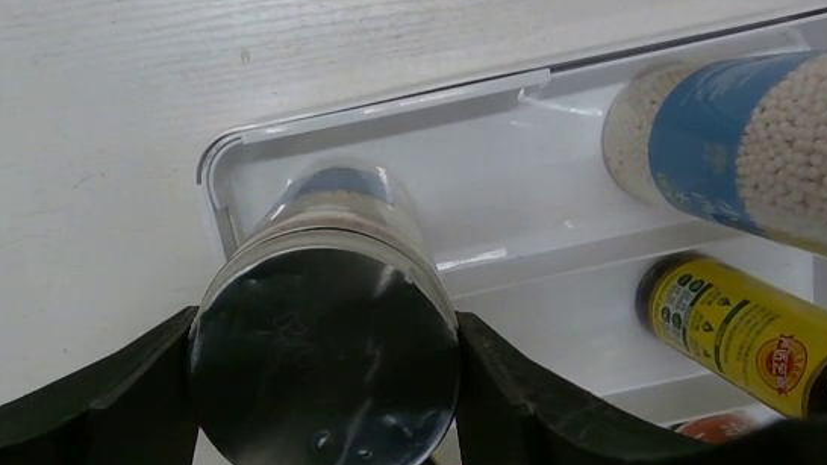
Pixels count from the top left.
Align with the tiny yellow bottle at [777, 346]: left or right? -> right
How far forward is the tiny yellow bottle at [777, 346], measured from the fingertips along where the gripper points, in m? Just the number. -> 0.022
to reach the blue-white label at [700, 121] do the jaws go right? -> Yes.
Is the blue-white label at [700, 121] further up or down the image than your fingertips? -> Up.
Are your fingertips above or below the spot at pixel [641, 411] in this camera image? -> Above.
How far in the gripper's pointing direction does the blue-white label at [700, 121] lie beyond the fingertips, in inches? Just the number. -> 3.0
